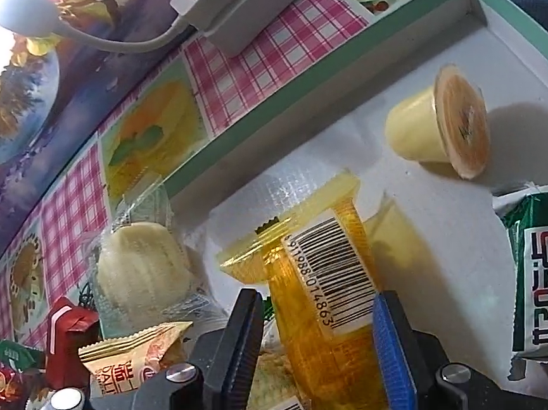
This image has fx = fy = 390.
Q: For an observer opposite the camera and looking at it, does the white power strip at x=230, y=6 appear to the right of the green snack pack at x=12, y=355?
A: No
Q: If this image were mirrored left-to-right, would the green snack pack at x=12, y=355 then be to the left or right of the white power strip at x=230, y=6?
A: Right
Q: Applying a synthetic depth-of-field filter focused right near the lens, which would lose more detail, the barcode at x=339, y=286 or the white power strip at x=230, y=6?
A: The white power strip
